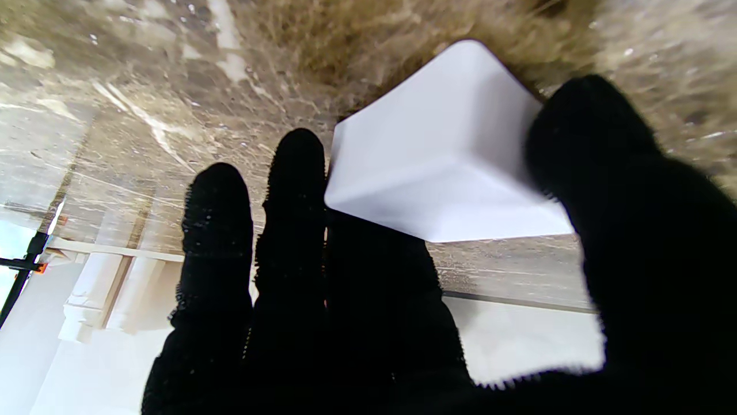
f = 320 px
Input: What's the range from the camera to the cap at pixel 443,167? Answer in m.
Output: About 0.066 m
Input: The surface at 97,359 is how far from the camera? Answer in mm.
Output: About 588 mm
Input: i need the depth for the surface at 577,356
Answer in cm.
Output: About 55.0 cm
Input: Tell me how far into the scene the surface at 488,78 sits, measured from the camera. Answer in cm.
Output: About 6.6 cm
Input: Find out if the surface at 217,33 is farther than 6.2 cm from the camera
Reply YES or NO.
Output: YES
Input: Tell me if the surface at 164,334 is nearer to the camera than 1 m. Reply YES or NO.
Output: YES
